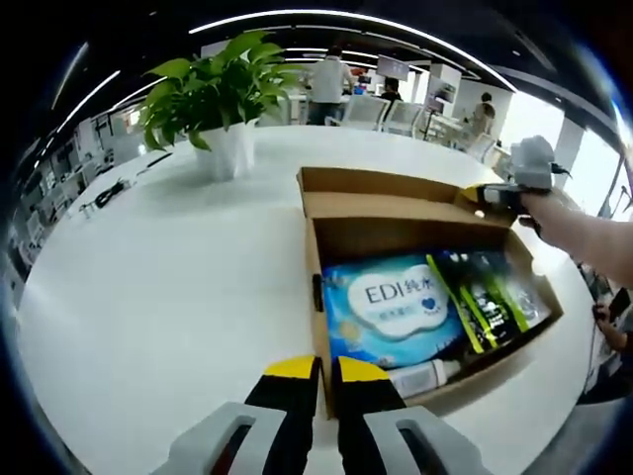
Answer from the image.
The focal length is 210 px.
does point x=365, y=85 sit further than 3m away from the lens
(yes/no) Yes.
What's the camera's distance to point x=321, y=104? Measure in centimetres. 206cm.
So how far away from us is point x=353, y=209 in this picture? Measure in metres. 0.26m.
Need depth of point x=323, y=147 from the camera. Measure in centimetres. 58cm.
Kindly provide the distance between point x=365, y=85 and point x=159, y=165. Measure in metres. 5.88m.
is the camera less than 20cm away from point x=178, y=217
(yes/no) No.
